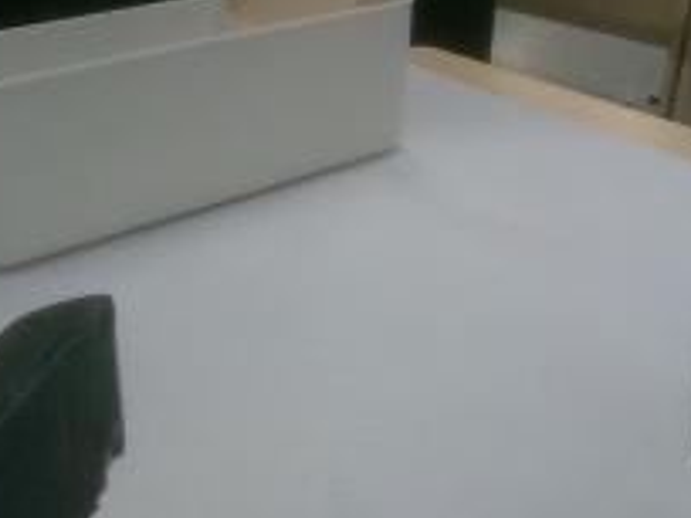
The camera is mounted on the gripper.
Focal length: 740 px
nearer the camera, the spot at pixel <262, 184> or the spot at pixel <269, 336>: The spot at pixel <269, 336>.
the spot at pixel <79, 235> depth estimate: 37.4 centimeters.
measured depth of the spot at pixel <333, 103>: 42.1 centimeters.
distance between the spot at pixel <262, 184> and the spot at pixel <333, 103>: 6.1 centimeters.
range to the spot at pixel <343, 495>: 24.0 centimeters.
